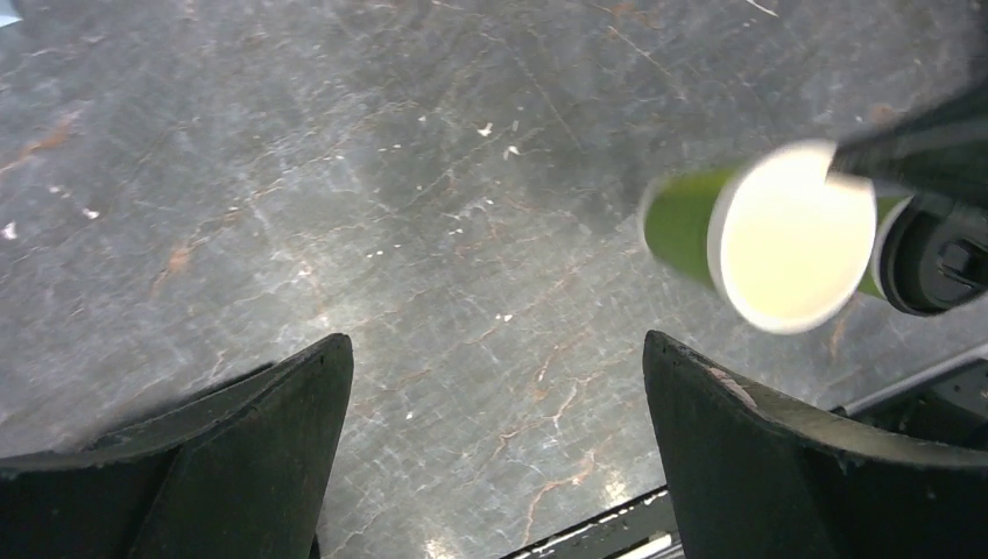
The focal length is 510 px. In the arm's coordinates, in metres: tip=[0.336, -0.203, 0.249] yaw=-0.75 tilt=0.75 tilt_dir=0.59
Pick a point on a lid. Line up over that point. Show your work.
Lid: pixel (934, 250)
Spot straight below the gripper: (433, 257)
Error right in the image ~ 0.317 m
Error up in the image ~ 0.007 m
Image right, in the arm's axes = (cos(yaw), sin(yaw)) = (cos(-0.75), sin(-0.75)) = (0.732, -0.682)
Image up, in the arm's axes = (-sin(yaw), cos(yaw)) = (0.682, 0.732)
Move = error right * image right + error up * image up = 0.317 * (0.732, -0.682) + 0.007 * (0.682, 0.732) = (0.237, -0.211) m
Goal = tip + move = (0.336, -0.203) + (0.237, -0.211) = (0.573, -0.414) m
Distance to move = sqrt(0.237**2 + (-0.211)**2) = 0.317 m
Lined up before the move (within 0.02 m)? 0.317 >= 0.02, so no
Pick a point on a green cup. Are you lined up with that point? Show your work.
Green cup: pixel (763, 226)
Spot straight below the gripper: (433, 257)
Error right in the image ~ 0.141 m
Error up in the image ~ 0.029 m
Image right, in the arm's axes = (cos(yaw), sin(yaw)) = (cos(-0.75), sin(-0.75)) = (0.732, -0.682)
Image up, in the arm's axes = (-sin(yaw), cos(yaw)) = (0.682, 0.732)
Move = error right * image right + error up * image up = 0.141 * (0.732, -0.682) + 0.029 * (0.682, 0.732) = (0.123, -0.075) m
Goal = tip + move = (0.336, -0.203) + (0.123, -0.075) = (0.459, -0.278) m
Distance to move = sqrt(0.123**2 + (-0.075)**2) = 0.144 m
Lined up (within 0.02 m)? 0.144 >= 0.02, so no
